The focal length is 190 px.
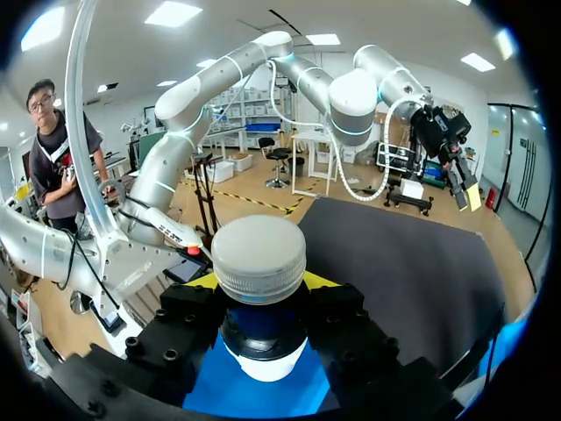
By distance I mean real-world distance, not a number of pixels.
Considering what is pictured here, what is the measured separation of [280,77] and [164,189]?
12.840 ft

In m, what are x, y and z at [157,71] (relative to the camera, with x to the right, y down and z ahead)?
(-2.840, -3.372, 3.101)

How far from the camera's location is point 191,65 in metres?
3.40

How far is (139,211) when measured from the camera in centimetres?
36.3

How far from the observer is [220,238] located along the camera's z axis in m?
0.08

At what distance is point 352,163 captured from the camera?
139.84 inches

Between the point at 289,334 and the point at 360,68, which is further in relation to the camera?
the point at 360,68

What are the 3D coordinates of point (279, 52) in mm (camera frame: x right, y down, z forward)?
(29, -480, 435)

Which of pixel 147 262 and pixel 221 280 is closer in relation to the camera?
pixel 221 280

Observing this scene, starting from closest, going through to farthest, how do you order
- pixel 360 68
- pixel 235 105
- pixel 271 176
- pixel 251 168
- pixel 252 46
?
pixel 360 68, pixel 252 46, pixel 271 176, pixel 251 168, pixel 235 105

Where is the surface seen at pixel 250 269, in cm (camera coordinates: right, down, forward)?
(-0.8, 2.5, 6.8)

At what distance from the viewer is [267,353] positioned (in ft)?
0.26

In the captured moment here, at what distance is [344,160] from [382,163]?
0.89 meters

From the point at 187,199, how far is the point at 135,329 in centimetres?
221.0

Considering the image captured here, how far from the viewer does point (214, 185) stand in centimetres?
267.3

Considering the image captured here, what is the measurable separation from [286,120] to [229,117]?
4677mm

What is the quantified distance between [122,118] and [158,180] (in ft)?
19.91

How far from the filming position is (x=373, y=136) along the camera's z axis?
131.14 inches

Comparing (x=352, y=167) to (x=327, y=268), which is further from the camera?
(x=352, y=167)

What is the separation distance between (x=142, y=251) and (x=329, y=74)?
4463 mm

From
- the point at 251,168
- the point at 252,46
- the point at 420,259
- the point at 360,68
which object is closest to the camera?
the point at 360,68

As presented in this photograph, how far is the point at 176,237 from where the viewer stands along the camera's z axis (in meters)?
0.39

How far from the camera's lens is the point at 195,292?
7.7 cm
